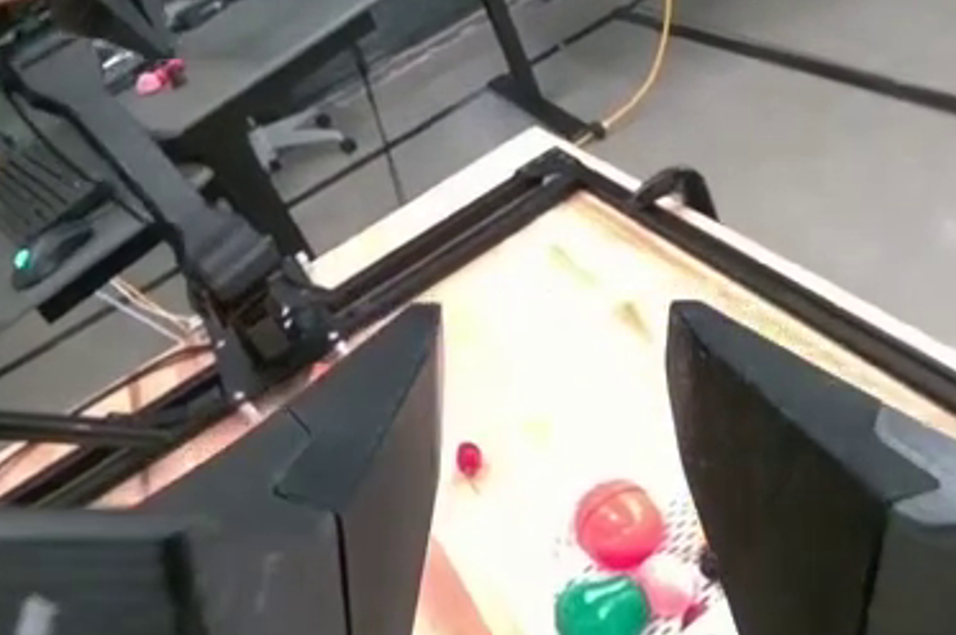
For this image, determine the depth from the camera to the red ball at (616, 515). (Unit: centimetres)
Approx. 51.2 cm.

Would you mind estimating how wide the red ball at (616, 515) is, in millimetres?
Approx. 52 mm.

